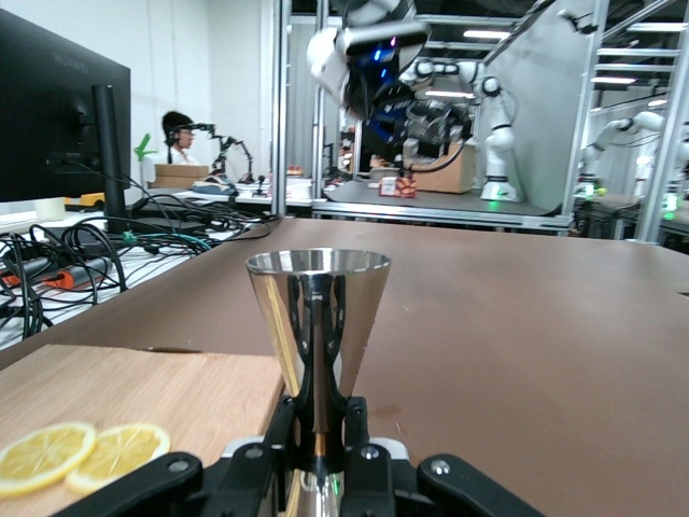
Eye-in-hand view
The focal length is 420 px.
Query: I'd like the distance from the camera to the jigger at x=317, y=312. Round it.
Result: 0.11 m or so.
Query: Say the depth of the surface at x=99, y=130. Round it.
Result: Roughly 0.87 m.
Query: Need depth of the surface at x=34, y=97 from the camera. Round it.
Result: Somewhere near 0.77 m.
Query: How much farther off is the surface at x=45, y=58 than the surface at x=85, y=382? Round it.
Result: by 0.44 m
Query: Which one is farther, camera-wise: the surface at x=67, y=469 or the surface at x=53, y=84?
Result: The surface at x=53, y=84 is the more distant one.
